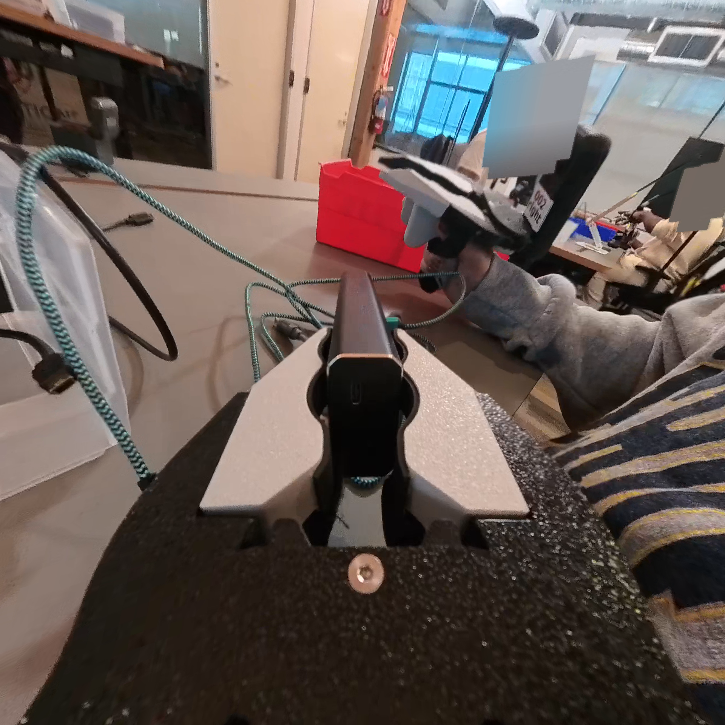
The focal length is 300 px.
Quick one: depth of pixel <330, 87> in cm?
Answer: 409.6
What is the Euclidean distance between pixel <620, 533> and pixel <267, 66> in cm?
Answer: 493.8
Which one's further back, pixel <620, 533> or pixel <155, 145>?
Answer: pixel <155, 145>
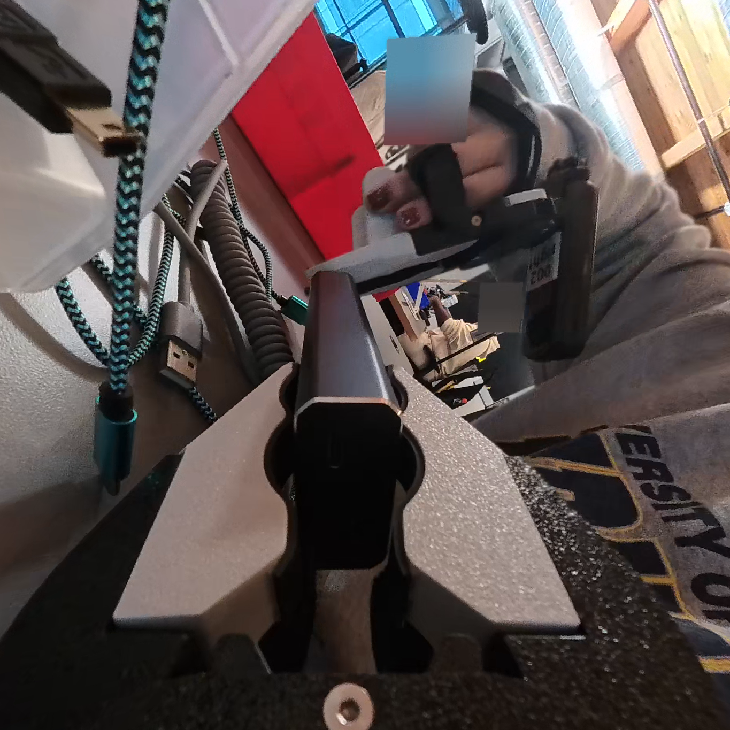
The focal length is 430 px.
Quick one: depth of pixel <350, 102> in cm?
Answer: 41.4
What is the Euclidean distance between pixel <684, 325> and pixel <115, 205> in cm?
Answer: 39.1
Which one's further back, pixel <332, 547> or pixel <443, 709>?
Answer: pixel <332, 547>
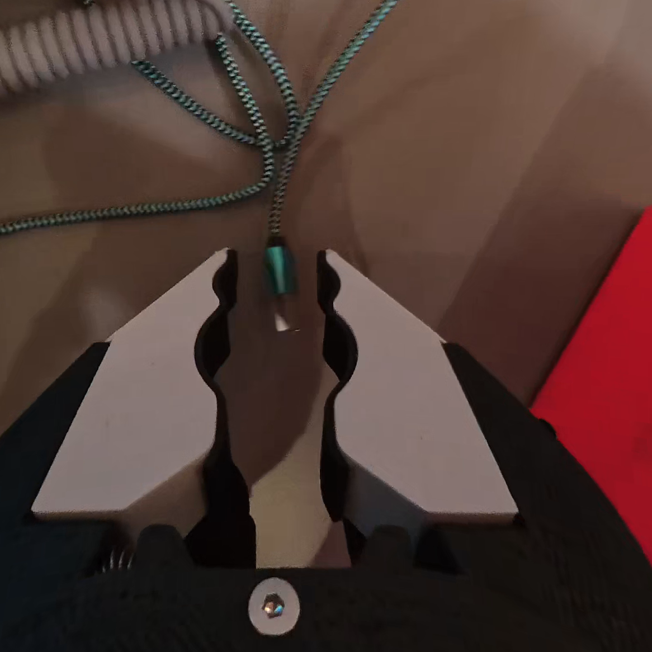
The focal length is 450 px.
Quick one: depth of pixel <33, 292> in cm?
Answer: 14.4
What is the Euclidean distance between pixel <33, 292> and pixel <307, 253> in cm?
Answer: 9.7
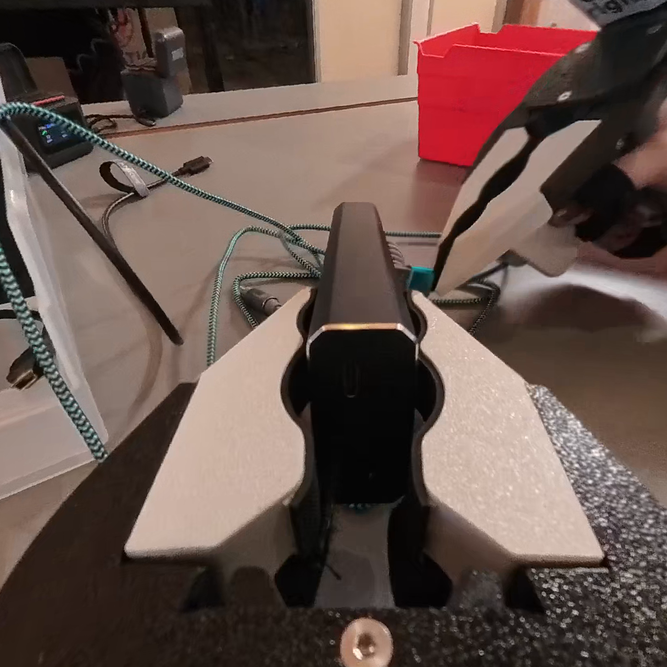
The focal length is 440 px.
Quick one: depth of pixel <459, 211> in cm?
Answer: 23.2
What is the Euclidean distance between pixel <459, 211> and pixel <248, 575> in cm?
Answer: 21.2
